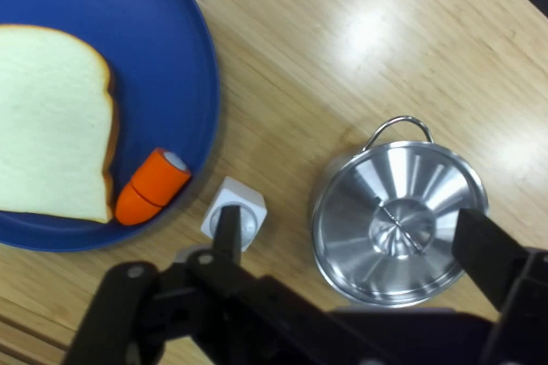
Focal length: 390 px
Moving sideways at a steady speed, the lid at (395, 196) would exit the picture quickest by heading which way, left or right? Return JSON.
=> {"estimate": "right"}
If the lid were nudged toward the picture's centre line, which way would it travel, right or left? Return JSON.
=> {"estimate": "left"}
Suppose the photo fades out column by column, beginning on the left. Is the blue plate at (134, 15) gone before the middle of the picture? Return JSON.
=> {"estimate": "yes"}
